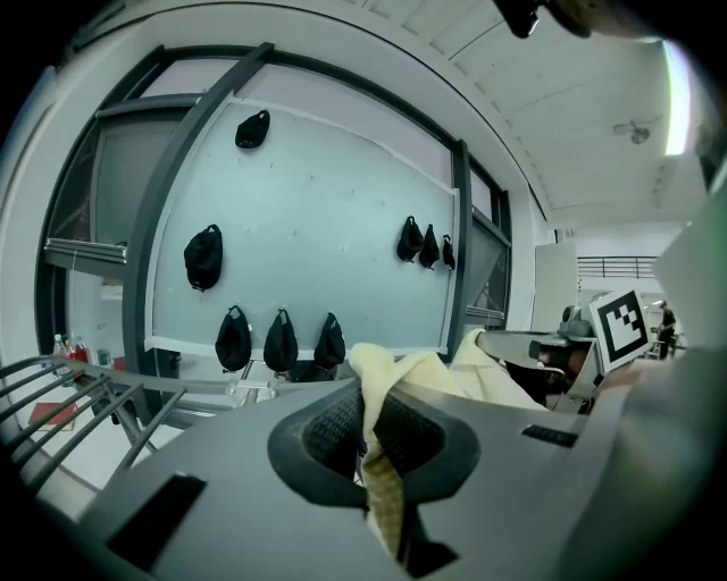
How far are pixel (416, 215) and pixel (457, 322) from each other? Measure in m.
0.750 m
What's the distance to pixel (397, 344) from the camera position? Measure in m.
0.953 m
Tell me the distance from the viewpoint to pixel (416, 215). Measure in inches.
38.6 in
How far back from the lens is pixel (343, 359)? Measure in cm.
75.0 cm
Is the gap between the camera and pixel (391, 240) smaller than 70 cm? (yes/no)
No
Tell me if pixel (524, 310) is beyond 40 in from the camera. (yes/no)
Yes
